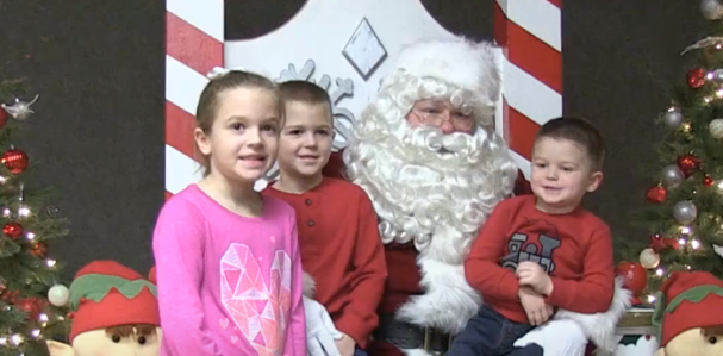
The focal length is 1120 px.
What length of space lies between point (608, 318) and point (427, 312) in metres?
0.53

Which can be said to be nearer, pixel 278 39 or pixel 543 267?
pixel 543 267

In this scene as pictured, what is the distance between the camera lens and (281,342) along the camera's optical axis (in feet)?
9.21

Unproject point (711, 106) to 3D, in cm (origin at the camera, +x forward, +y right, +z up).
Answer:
(477, 146, 30)

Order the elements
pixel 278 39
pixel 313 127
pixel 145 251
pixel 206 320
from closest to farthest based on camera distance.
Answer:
pixel 206 320
pixel 313 127
pixel 278 39
pixel 145 251

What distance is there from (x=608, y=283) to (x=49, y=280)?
1930 millimetres

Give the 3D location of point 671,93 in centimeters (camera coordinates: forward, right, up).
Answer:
(504, 137, 37)

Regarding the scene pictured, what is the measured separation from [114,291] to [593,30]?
441cm

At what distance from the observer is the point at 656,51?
22.4 feet

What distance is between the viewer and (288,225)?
295cm

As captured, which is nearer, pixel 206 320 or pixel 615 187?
pixel 206 320

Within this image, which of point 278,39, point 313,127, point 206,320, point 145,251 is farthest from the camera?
point 145,251

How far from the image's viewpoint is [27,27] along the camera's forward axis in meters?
6.23

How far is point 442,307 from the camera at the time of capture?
11.0 feet

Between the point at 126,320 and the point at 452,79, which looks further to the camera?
the point at 452,79

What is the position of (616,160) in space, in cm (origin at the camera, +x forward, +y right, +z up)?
(672, 151, 11)

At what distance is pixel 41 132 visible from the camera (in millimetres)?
6290

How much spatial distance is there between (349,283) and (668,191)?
2.11 meters

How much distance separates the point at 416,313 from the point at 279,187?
557 millimetres

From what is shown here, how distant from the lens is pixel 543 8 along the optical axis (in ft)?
14.8

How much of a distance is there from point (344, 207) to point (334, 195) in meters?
0.05

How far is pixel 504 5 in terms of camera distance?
452cm

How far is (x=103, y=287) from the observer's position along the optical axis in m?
3.07
